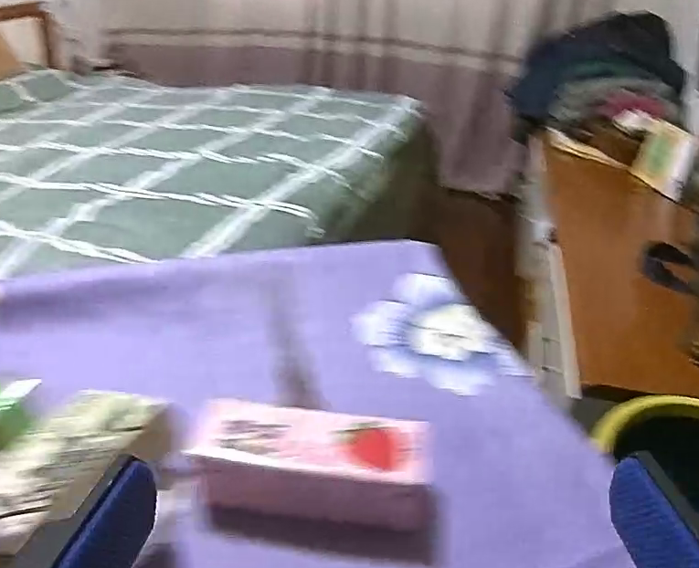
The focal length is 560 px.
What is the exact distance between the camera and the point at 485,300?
2093 mm

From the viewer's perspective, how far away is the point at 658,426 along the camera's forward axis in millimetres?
459

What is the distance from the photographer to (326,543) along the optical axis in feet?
0.887

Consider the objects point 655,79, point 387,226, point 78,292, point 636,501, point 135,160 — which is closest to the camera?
point 636,501

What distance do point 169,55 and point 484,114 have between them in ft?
6.199

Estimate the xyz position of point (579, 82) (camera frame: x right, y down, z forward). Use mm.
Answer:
(926, -831, 2052)

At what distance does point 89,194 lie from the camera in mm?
1148

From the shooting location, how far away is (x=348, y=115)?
186.7 centimetres

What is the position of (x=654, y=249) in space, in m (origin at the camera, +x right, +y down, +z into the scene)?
(0.617, -0.075, 1.021)

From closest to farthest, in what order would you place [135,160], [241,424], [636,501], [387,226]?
[636,501], [241,424], [135,160], [387,226]

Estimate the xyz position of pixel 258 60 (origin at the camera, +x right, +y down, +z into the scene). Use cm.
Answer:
(-52.8, -127.7, 301.2)

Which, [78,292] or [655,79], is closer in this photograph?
[78,292]

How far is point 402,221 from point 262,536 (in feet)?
5.186

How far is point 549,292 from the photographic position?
3.581 ft

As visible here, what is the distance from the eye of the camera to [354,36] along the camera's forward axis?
2.850 metres

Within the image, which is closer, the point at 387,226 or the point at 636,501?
the point at 636,501

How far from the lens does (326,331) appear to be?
43.8cm

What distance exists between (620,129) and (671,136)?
303 millimetres

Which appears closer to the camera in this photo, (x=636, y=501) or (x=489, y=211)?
(x=636, y=501)

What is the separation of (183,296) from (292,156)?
99.1 centimetres

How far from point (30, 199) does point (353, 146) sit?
2.824 ft

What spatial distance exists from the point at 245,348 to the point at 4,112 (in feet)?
7.182

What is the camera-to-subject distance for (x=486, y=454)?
0.333 meters
